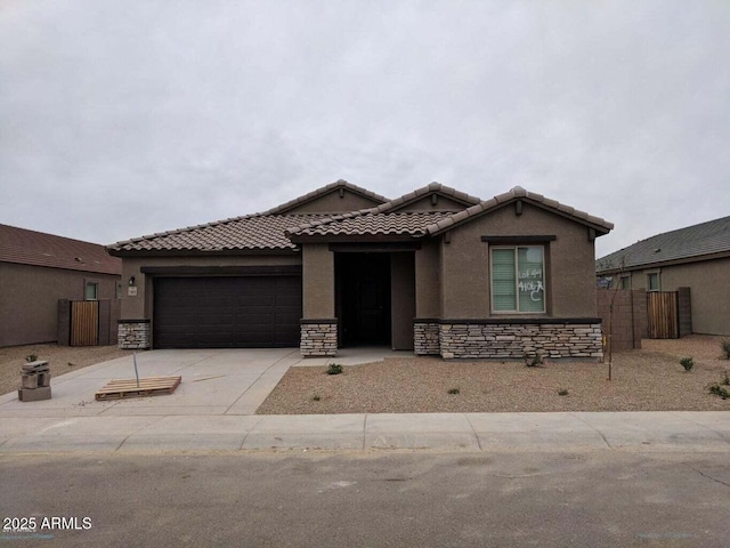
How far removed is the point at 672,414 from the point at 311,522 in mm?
6149

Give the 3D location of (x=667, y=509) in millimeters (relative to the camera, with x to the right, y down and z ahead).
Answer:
(2688, 2091, 4613)

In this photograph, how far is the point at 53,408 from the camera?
8664mm

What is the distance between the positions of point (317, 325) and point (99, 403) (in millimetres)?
5722

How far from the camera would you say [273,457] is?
20.8 ft

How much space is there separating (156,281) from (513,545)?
14.6 metres

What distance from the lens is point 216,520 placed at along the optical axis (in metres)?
4.49

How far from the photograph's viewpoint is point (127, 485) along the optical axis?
5.36 m

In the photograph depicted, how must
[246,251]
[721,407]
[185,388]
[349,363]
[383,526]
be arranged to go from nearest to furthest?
[383,526] < [721,407] < [185,388] < [349,363] < [246,251]

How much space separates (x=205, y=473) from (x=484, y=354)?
824cm

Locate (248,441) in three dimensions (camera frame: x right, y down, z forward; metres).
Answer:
(-1.54, 2.20, 6.85)

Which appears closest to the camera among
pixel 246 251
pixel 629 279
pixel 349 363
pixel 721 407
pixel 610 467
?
pixel 610 467

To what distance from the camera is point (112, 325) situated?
743 inches

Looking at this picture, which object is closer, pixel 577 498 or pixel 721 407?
pixel 577 498

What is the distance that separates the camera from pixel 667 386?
32.1ft

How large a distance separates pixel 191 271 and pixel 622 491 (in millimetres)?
13552

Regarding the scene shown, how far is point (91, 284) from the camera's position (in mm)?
23875

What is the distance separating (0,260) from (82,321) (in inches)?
138

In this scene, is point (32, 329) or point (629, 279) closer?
point (32, 329)

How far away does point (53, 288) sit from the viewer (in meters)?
21.1

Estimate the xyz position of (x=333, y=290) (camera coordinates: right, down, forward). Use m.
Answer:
(-0.82, 0.43, 13.59)

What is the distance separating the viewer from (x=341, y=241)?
540 inches
